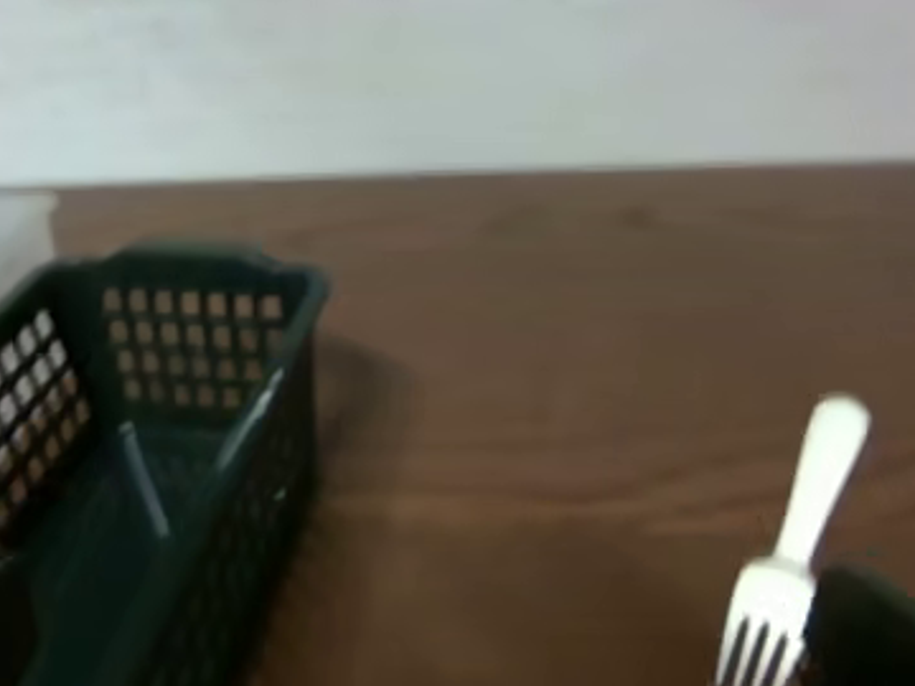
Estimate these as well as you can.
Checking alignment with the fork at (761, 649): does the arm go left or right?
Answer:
right
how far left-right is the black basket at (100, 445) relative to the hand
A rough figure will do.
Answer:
left 144 millimeters
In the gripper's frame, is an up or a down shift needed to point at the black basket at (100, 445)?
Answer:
down
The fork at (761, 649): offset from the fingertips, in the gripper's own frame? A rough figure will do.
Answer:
right 115 millimeters, then down 141 millimeters, then forward 131 millimeters
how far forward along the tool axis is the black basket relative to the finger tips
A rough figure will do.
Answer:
246 millimeters
